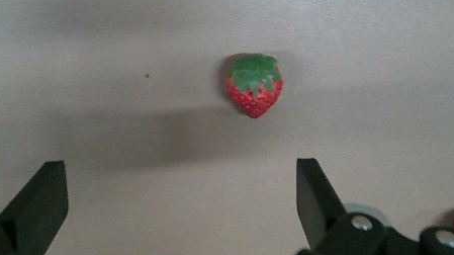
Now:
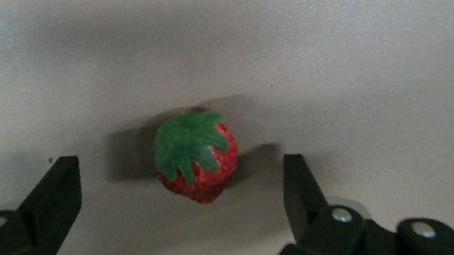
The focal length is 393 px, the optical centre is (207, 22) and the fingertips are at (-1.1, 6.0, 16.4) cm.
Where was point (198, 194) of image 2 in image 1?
[256, 107]
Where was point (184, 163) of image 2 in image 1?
[254, 83]
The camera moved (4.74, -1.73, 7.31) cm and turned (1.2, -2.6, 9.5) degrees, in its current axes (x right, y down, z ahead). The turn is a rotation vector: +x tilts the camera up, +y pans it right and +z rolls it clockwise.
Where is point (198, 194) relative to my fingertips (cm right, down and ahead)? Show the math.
Same point in image 1: (256, 107)
Lens distortion: small
Corrected for the turn = (256, 107) rotated by (-1.2, 2.6, -9.5) degrees = (289, 105)
Disparity in x = 289 - 198 = 91 px
Pixels from centre = 289 - 207 = 82 px
Depth = (focal length * move right - pixels from centre * move ahead) / disparity = (393 * 4.74 - 82 * 7.31) / 91 = (1862.82 - 599.42) / 91 = 1263.4 / 91 = 13.9 cm
Right of the camera = (x - centre x) * depth / focal length = (198 - 207) * 13.9 / 393 = -0.3 cm
Down from the camera = (y - centre y) * depth / focal length = (194 - 22) * 13.9 / 393 = 6.1 cm
Offset = (right, down, depth) - fingertips = (-0.3, 6.1, 13.9) - (-1.1, 6.0, 16.4) = (0.8, 0.1, -2.5) cm
Between the fingers? maybe
